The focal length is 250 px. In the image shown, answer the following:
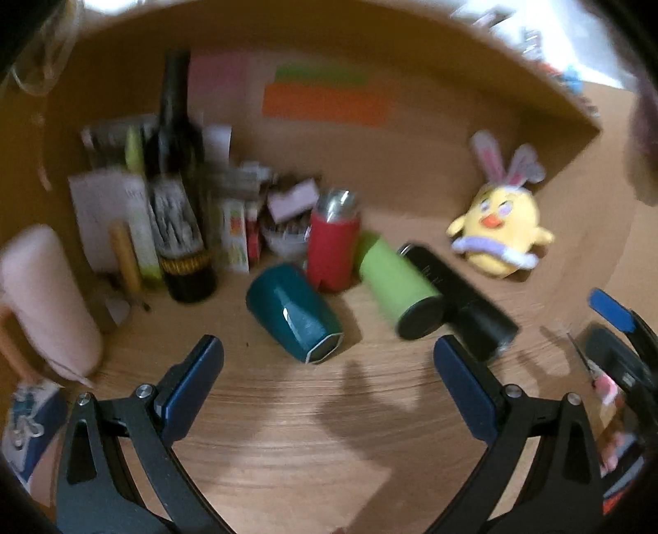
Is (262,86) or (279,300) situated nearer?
(279,300)

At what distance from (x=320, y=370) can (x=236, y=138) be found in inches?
14.35

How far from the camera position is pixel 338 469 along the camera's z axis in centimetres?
15.0

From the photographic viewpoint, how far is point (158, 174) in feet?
0.64

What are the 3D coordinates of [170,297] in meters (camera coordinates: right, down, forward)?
(-0.210, 0.042, 0.287)

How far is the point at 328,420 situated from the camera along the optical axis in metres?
0.19

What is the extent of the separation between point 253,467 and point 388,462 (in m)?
0.11

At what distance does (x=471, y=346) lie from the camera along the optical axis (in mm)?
246

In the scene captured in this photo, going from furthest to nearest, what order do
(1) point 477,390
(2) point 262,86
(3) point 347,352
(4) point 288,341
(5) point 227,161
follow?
1. (2) point 262,86
2. (5) point 227,161
3. (3) point 347,352
4. (4) point 288,341
5. (1) point 477,390

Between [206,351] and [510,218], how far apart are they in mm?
463

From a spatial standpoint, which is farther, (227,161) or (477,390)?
(227,161)

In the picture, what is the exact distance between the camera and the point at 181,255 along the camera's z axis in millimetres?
244

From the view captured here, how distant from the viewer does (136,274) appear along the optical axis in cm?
26.9

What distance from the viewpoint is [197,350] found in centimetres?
8.9

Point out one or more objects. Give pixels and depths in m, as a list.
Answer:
- faceted teal cup [297,312]: 0.222 m
- upright red flask [334,245]: 0.296 m

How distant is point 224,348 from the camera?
0.24 m

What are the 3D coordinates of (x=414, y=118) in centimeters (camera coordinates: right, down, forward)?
(14.9, -25.7, 37.0)

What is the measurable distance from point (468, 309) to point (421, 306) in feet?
0.21
